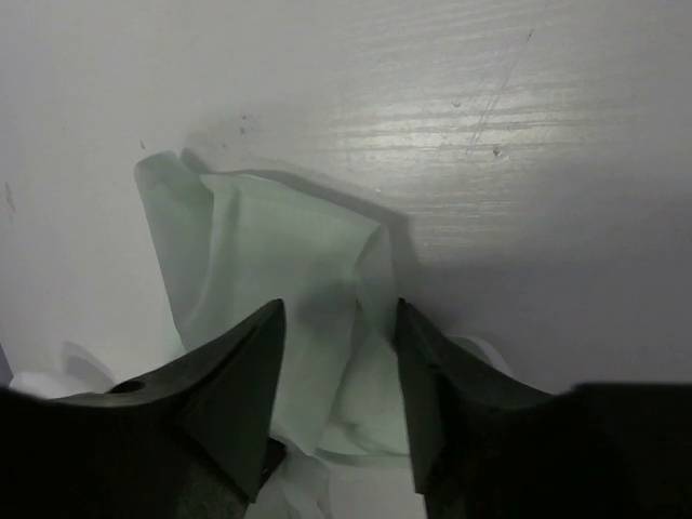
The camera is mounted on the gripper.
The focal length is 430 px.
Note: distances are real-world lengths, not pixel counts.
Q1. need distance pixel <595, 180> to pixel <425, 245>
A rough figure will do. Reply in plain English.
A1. Straight line: 2 in.

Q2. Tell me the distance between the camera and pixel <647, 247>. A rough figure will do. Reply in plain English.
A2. Pixel <647, 247> sits about 4 in away.

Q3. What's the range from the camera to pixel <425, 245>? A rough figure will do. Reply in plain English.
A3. That's 5 in.

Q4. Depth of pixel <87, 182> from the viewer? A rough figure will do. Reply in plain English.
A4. Around 11 in.

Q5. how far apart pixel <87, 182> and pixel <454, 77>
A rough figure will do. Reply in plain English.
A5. It's about 10 in.

